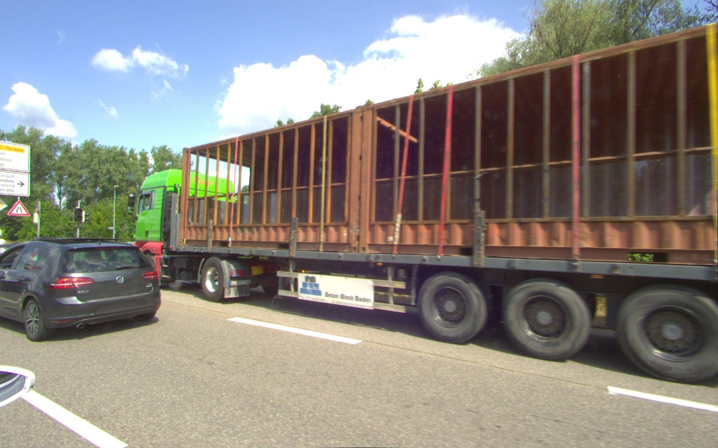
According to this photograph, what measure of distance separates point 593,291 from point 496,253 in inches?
52.7

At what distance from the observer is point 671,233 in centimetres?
410

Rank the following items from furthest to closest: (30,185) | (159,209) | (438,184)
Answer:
1. (30,185)
2. (159,209)
3. (438,184)

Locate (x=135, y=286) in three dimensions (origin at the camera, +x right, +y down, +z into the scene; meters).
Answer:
(-3.60, 0.87, 5.92)

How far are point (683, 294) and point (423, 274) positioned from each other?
340cm

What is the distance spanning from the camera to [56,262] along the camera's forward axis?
5.41 m

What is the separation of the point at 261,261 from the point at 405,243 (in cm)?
471

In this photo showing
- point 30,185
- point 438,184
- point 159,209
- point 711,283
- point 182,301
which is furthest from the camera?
point 30,185

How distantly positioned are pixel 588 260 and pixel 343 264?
426 cm

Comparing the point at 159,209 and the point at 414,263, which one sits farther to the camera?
the point at 159,209

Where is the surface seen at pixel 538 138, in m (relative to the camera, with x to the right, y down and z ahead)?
(3.49, -1.73, 7.15)

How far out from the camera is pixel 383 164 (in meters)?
6.32

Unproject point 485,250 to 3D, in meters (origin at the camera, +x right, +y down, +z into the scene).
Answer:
(1.79, 0.27, 5.21)

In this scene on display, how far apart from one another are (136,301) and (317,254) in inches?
121

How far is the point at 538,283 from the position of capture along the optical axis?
16.9 feet

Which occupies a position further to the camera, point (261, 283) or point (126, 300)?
point (261, 283)

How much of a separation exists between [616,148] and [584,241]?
2.91m

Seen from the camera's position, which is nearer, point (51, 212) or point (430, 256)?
point (430, 256)

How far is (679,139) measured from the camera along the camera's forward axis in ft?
19.4

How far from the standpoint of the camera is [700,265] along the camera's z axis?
13.0ft

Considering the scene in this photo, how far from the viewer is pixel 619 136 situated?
6407 mm

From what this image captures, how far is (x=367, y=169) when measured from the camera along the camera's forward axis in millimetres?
6459

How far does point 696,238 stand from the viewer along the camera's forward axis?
399 cm
